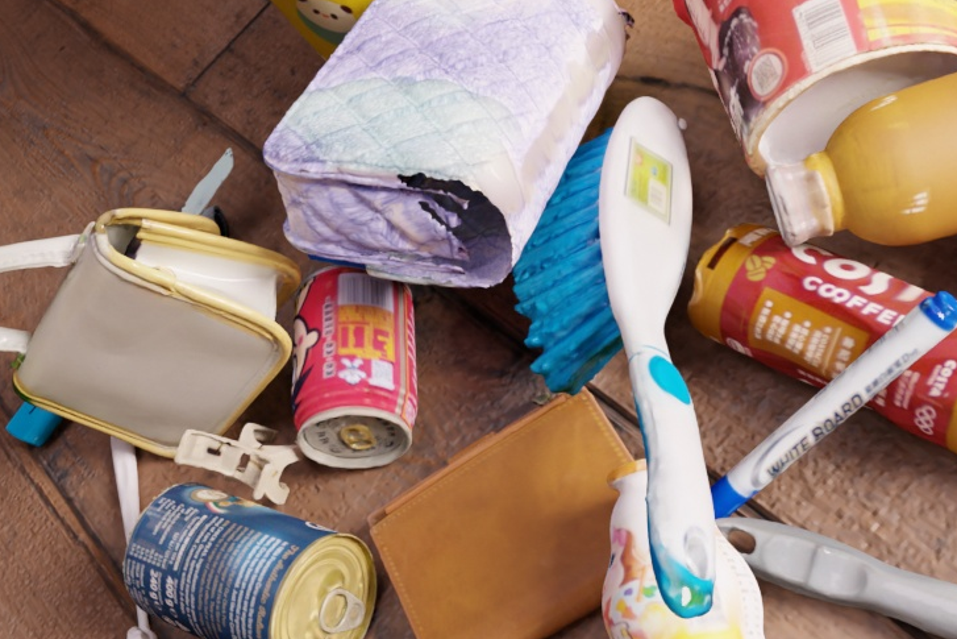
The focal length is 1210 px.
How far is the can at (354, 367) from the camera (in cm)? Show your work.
Opposite edges: (353, 268), (353, 468)
True size across the view ≈ 10.8 cm
Size in pixels = 468 − 268 = 200 px
Distance = focal length × true size ÷ size in pixels = 1210 × 10.8 ÷ 200 = 65.3 cm
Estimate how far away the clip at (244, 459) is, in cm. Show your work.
Opposite edges: (179, 443), (289, 491)
True size across the view ≈ 6.2 cm
Size in pixels = √((289 − 179)² + (491 − 443)²) = 120 px
Distance = focal length × true size ÷ size in pixels = 1210 × 6.2 ÷ 120 = 62.5 cm
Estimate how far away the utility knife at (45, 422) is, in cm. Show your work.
Opposite edges: (234, 160), (14, 438)
True size across the view ≈ 23.0 cm
Size in pixels = √((234 − 14)² + (438 − 160)²) = 355 px
Distance = focal length × true size ÷ size in pixels = 1210 × 23.0 ÷ 355 = 78.4 cm
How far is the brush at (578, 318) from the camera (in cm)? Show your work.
Opposite edges: (636, 98), (669, 610)
True size across the view ≈ 22.4 cm
Size in pixels = √((669 − 636)² + (610 − 98)²) = 513 px
Distance = focal length × true size ÷ size in pixels = 1210 × 22.4 ÷ 513 = 52.8 cm
